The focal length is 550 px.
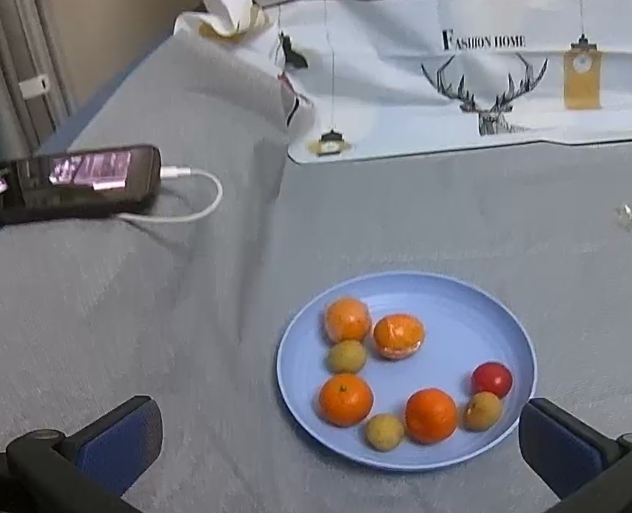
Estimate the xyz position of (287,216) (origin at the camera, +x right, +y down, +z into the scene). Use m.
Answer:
(-0.031, -0.044, 0.603)

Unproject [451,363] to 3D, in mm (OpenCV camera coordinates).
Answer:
(107, 85, 423)

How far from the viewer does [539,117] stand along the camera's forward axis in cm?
74.2

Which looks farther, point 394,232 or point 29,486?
point 394,232

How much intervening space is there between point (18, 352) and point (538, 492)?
337 millimetres

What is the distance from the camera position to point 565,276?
0.50 m

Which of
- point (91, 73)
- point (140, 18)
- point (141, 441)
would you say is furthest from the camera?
point (91, 73)

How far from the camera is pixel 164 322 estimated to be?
0.34 meters

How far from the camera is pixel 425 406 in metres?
0.36

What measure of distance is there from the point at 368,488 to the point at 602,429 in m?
0.18

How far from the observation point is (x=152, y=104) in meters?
0.47

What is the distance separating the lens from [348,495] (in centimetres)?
34.2

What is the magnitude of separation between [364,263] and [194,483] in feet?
1.00

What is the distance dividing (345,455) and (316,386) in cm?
7.6

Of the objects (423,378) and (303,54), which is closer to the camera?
(423,378)

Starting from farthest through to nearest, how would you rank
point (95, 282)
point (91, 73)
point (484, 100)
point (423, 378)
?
point (91, 73) → point (484, 100) → point (423, 378) → point (95, 282)

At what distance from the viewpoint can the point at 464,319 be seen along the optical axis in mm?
453

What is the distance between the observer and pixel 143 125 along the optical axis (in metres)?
0.45

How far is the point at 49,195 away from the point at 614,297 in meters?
0.49

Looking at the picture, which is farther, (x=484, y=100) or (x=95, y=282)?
(x=484, y=100)

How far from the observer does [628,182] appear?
606 millimetres

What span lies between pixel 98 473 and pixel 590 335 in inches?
17.46

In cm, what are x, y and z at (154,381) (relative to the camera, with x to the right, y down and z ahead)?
(-9.5, 7.2, 30.8)
